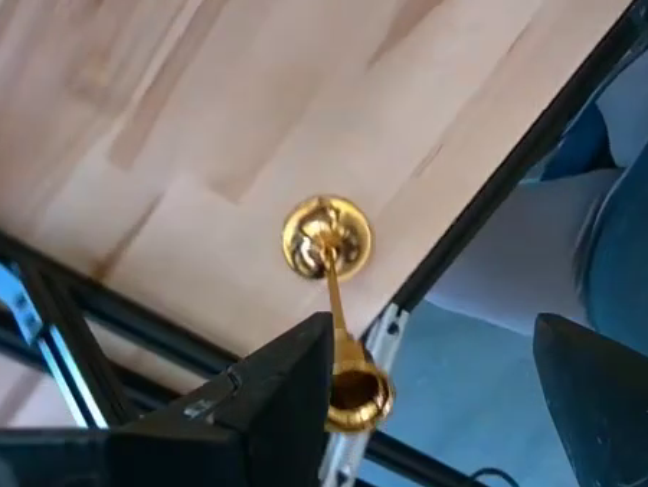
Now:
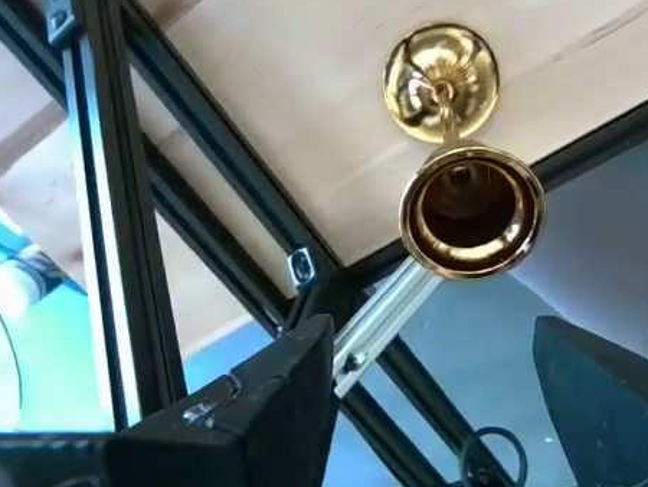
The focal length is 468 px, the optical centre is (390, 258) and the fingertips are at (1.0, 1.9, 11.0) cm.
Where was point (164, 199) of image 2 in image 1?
[141, 403]
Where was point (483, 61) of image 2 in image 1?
[350, 218]
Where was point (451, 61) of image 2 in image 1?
[327, 230]
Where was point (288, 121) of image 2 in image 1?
[225, 309]
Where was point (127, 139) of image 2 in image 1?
[101, 372]
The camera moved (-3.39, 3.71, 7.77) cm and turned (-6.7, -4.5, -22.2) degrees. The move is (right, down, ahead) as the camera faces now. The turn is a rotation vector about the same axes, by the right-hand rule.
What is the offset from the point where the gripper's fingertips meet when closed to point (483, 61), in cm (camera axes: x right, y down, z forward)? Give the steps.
In image 1: (350, 218)
Lens distortion: small
With the camera's turn undone = (350, 218) rotated by (6.7, 4.5, 22.2) degrees = (415, 158)
Parallax in y = 158 - 61 = 97 px
Pixels from centre = 158 - 258 = -100 px
Depth = (focal length * move down - pixels from centre * move ahead) / parallax = (468 * 3.71 - (-100) * 7.77) / 97 = (1736.28 - (-777)) / 97 = 2513.28 / 97 = 25.9 cm
Right of the camera = (x - centre x) * depth / focal length = (483 - 390) * 25.9 / 468 = 5.1 cm
Down from the camera = (y - centre y) * depth / focal length = (61 - 258) * 25.9 / 468 = -10.9 cm
Offset = (right, down, depth) - fingertips = (5.1, -10.9, 25.9) - (1.0, 1.9, 11.0) = (4.1, -12.8, 14.9) cm
Between the fingers? no
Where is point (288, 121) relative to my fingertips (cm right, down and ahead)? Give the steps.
In image 1: (225, 309)
Lens distortion: small
With the camera's turn undone = (225, 309) rotated by (6.7, 4.5, 22.2) degrees = (268, 197)
Parallax in y = 197 - 121 = 76 px
Pixels from centre = 197 - 258 = -61 px
Depth = (focal length * move down - pixels from centre * move ahead) / parallax = (468 * 3.71 - (-61) * 7.77) / 76 = (1736.28 - (-473.97)) / 76 = 2210.25 / 76 = 29.1 cm
Right of the camera = (x - centre x) * depth / focal length = (288 - 390) * 29.1 / 468 = -6.3 cm
Down from the camera = (y - centre y) * depth / focal length = (121 - 258) * 29.1 / 468 = -8.5 cm
Offset = (right, down, depth) - fingertips = (-6.3, -8.5, 29.1) - (1.0, 1.9, 11.0) = (-7.3, -10.4, 18.1) cm
Between the fingers? no
